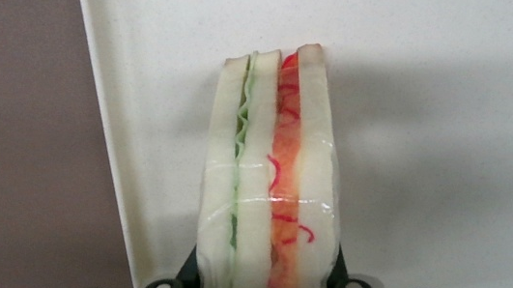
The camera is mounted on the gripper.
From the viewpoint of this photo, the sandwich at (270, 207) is 0.122 metres away.
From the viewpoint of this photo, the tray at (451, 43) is 0.179 metres away.
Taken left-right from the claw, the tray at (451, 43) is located 0.085 metres to the right.
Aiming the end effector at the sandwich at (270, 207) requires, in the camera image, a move up.
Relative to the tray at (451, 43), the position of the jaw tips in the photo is lower.
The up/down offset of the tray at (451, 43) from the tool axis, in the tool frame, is 0.092 metres up.
